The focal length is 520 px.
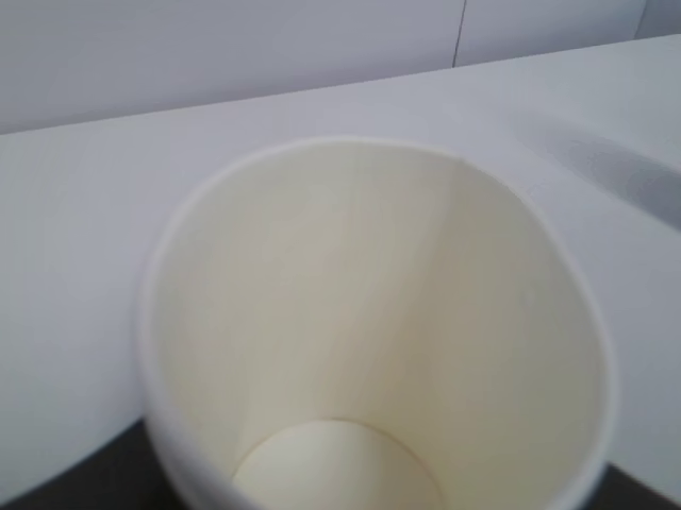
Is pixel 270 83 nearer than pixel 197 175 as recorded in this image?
No

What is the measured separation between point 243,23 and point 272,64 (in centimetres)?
3.5

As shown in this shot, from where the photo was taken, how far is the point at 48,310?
0.17m

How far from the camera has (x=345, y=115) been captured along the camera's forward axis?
33.6 centimetres

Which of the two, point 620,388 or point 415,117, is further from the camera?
point 415,117

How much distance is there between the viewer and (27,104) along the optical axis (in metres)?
0.29

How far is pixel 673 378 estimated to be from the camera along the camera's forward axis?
0.17 meters

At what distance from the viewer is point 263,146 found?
290 millimetres

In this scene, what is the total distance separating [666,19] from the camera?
0.65 meters

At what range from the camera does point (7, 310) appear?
17.4 cm

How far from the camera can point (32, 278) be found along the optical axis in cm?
18.7

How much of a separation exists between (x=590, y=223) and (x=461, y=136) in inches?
3.99

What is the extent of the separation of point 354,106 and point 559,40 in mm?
292

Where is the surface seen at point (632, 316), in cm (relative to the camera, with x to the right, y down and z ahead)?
(10.8, 2.9, 19.6)

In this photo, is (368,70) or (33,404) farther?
(368,70)

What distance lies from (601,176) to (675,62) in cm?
32.0

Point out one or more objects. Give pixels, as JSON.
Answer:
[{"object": "cup", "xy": [372, 329]}]

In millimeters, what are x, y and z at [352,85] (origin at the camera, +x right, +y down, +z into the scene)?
(9, -112, 385)
